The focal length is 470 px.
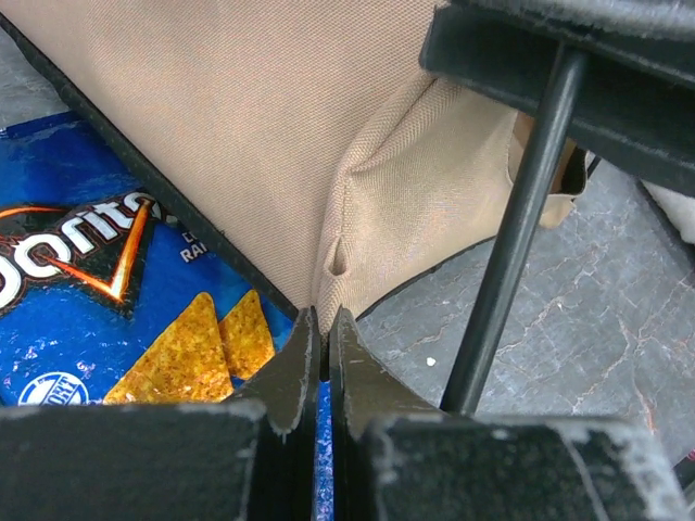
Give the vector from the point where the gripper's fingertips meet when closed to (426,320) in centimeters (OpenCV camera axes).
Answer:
(6.6, 2.7, 21.2)

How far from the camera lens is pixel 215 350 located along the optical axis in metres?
0.245

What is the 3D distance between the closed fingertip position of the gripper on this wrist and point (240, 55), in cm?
9.2

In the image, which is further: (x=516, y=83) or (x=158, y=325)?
(x=158, y=325)

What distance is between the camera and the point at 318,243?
5.72 inches

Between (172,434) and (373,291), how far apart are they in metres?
0.128

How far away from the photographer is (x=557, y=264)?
1.493 feet

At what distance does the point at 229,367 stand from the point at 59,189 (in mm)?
143

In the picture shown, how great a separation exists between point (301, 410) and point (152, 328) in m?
0.186

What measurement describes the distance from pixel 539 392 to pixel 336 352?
31.3cm

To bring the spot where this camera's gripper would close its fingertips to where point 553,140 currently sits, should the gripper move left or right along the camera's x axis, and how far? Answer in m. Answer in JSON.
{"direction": "right", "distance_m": 0.047}

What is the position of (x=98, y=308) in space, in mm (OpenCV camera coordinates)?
(-123, 24, 227)

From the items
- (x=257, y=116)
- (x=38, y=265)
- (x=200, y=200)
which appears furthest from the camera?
(x=38, y=265)

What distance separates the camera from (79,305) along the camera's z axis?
0.224 metres

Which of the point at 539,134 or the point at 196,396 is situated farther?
the point at 196,396

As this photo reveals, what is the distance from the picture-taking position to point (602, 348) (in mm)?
419

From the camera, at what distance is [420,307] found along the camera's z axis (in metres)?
0.365

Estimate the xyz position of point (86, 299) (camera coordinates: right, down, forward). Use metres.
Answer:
(-0.130, 0.019, 0.227)

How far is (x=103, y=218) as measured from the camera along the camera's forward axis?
9.90 inches

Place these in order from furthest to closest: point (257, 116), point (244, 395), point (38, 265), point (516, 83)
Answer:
point (38, 265)
point (257, 116)
point (516, 83)
point (244, 395)

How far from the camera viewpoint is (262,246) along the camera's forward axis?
16.6 centimetres

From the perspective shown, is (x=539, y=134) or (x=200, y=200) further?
(x=200, y=200)

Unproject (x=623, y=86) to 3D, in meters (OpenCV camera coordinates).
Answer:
(0.060, -0.038, 0.103)

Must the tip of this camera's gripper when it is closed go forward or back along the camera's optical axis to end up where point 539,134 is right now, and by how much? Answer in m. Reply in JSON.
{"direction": "back", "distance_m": 0.053}

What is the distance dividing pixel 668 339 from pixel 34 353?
522 millimetres

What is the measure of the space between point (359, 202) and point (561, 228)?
409 mm

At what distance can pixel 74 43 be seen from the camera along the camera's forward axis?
19.6 cm
